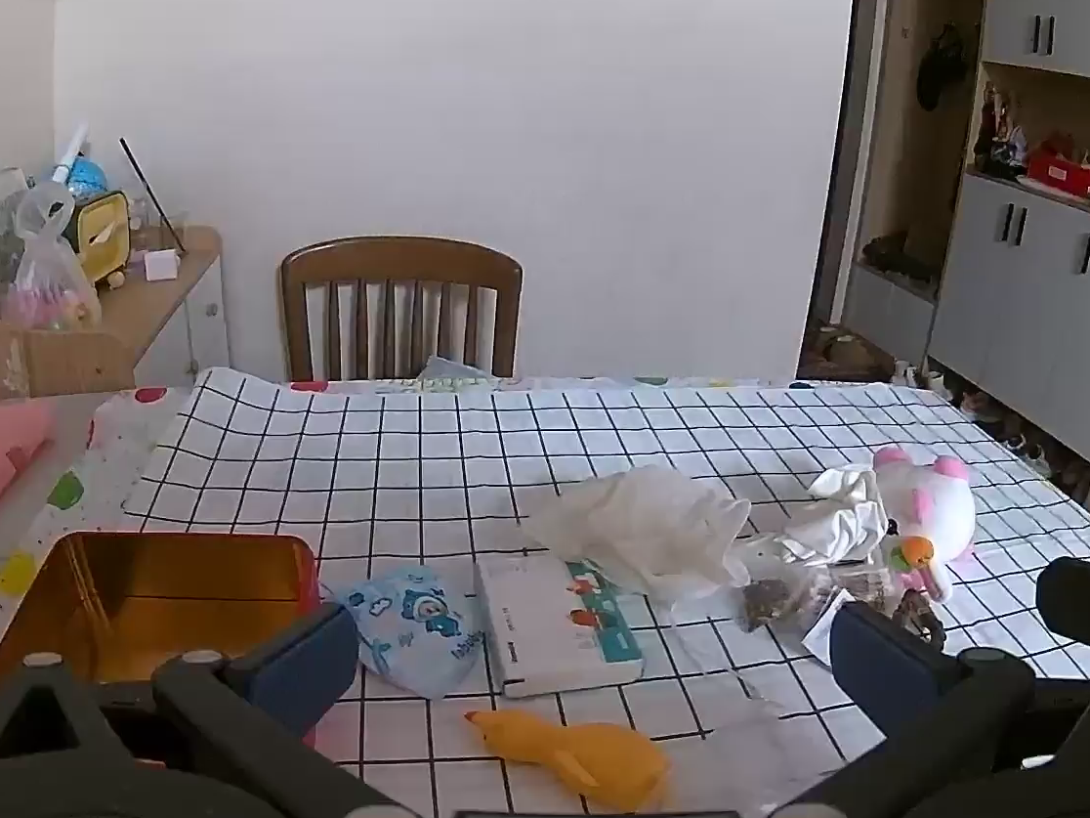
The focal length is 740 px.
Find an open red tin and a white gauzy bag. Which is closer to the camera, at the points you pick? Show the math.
Open red tin: at (146, 604), depth: about 42.0 cm
White gauzy bag: at (653, 531), depth: about 48.3 cm
Compare the depths: 42.0 < 48.3
Answer: open red tin
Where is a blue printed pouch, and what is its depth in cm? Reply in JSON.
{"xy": [418, 623], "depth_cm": 44.6}
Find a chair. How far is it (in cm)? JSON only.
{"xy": [402, 311], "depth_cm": 136.1}
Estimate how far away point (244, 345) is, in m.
1.34
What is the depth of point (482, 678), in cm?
42.3
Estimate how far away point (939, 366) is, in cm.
284.5
